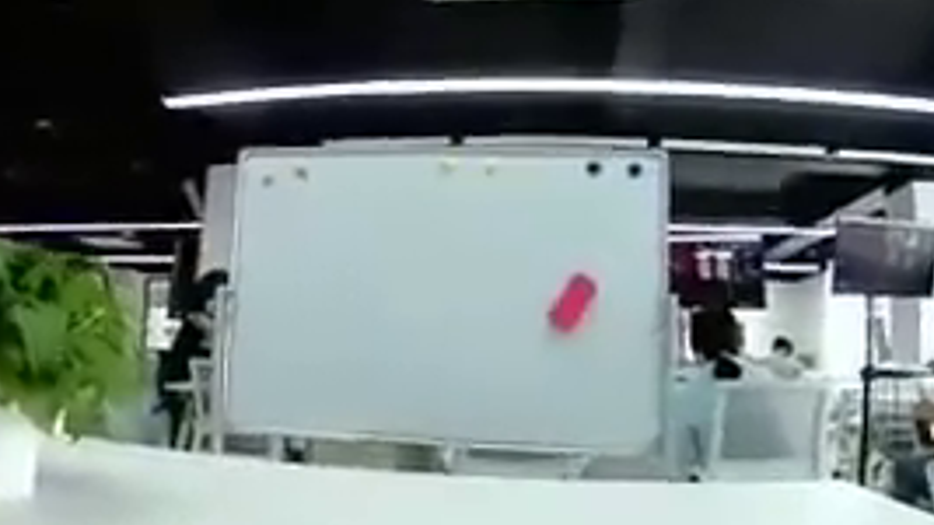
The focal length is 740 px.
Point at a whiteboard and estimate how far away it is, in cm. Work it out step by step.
Position in the image: (400, 271)
Edge pixels: (232, 278), (665, 301)
Size in the image = sqrt((665 - 232)**2 + (301 - 278)**2) = 434 px
True size ~ 88.9 cm
Depth = focal length * true size / size in the image = 740 * 88.9 / 434 = 151.6 cm
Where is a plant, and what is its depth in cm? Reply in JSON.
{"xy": [26, 323], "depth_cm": 65.8}
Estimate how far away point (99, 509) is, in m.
0.75
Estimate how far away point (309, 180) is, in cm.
153.4
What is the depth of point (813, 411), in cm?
244.4
